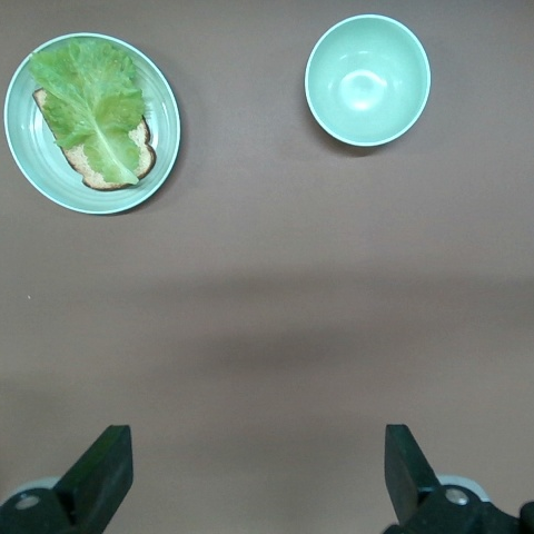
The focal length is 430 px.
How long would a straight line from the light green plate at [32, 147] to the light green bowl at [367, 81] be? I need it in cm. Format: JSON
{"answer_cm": 39.9}
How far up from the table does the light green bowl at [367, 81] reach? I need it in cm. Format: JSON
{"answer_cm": 5.1}
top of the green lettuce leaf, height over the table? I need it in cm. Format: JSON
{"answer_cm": 6.1}
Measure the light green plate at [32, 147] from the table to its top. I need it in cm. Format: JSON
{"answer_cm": 2.6}
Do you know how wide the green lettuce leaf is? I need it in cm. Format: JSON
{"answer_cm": 11.3}
